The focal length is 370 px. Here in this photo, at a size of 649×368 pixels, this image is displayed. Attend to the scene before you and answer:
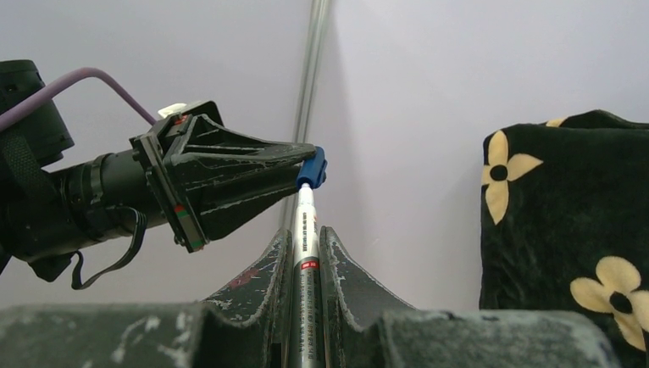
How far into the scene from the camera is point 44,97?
0.725 feet

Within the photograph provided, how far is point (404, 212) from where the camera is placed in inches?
32.90

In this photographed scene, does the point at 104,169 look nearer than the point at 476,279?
Yes

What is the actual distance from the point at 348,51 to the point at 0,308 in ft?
2.763

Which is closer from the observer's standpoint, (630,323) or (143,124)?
(630,323)

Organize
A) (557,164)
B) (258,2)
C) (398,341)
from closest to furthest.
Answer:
(398,341) → (557,164) → (258,2)

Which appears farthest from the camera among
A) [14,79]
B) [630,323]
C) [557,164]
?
[557,164]

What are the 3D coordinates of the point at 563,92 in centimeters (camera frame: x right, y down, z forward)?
(43.5, -16.8, 66.9)

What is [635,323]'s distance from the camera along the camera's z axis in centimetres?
41.1

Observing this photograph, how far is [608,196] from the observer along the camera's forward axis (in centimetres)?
47.2

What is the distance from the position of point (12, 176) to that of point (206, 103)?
0.508ft

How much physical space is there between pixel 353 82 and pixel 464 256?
48.2 centimetres

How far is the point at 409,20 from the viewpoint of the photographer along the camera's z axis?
832 mm

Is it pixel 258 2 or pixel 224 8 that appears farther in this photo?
pixel 258 2

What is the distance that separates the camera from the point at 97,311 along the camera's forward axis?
0.034 metres

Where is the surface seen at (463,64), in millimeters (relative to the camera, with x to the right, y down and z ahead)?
(291, -250, 766)

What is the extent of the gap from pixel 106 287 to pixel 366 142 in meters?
0.622

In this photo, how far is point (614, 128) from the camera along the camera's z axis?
1.761ft

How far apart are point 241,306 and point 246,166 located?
0.150 metres

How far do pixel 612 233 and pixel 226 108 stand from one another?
697 millimetres

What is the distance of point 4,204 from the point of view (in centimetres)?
22.6

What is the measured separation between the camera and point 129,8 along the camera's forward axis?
0.597 metres

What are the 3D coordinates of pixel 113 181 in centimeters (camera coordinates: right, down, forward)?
(-13.7, -0.1, 23.4)
